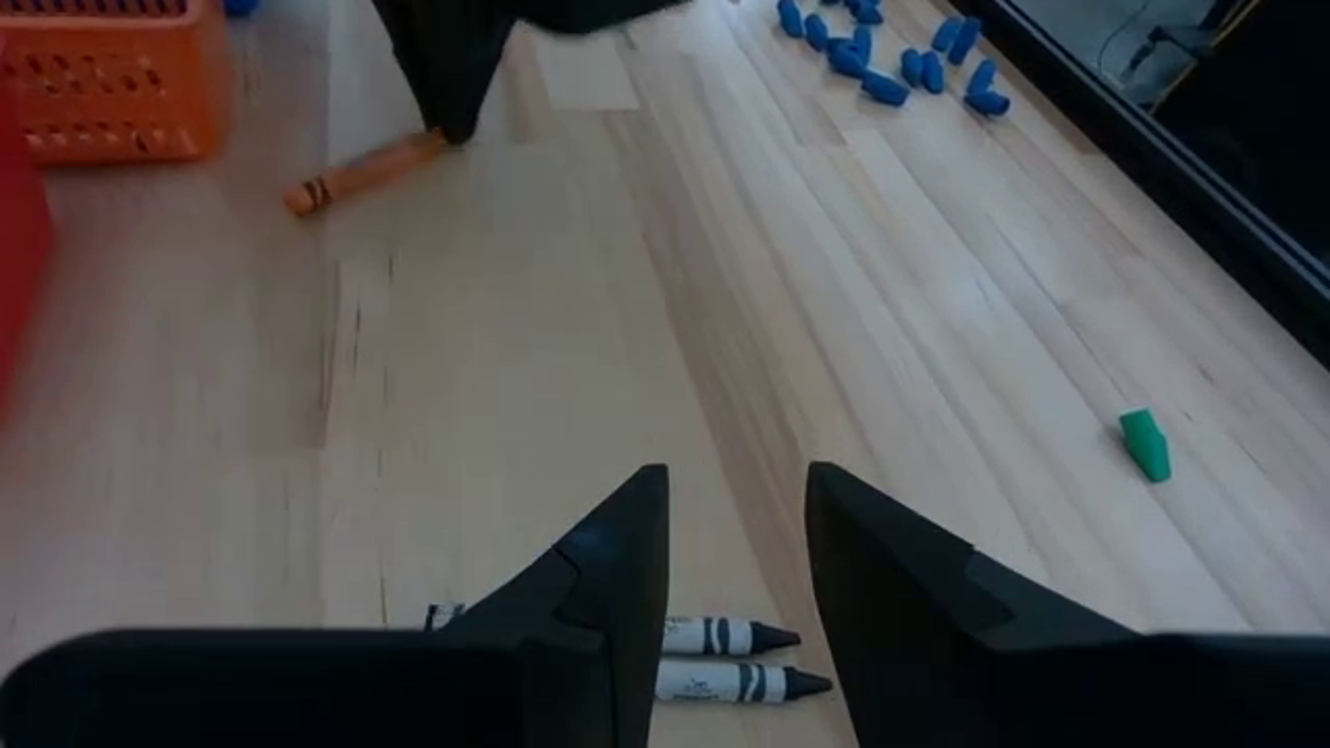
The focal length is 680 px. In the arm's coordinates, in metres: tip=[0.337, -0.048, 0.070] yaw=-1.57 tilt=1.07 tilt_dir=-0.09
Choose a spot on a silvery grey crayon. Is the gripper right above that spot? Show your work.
Silvery grey crayon: at (690, 682)
Where the gripper would land: (662, 650)
Offset right in the picture: about 0.007 m
Offset up in the picture: about -0.008 m
Picture right, in the arm's axes = (cos(yaw), sin(yaw)) = (cos(-1.57), sin(-1.57)) = (0.001, -1.000)
Picture up, in the arm's axes = (-sin(yaw), cos(yaw)) = (1.000, 0.001)
Move = offset right * picture right + offset up * picture up = 0.007 * (0.001, -1.000) + (-0.008) * (1.000, 0.001) = (-0.008, -0.007) m
New position = tip + move = (0.337, -0.048) + (-0.008, -0.007) = (0.329, -0.055) m
Length of the move = sqrt((-0.008)^2 + (-0.007)^2) = 0.011 m
Lined up (within 0.02 m)? 0.011 < 0.02, so yes
